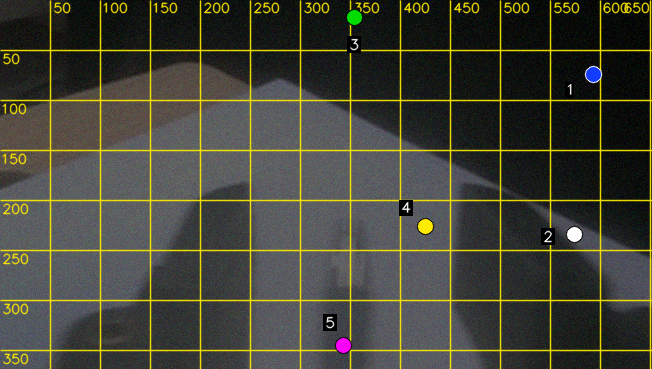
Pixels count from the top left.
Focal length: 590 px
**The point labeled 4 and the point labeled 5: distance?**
284 millimetres.

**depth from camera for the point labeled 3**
956 millimetres.

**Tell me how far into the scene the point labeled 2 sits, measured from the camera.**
412 millimetres.

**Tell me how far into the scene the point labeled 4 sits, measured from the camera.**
383 millimetres.

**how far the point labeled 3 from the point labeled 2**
636 millimetres.

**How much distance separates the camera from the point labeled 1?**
747 millimetres.

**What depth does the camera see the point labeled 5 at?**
105 millimetres.

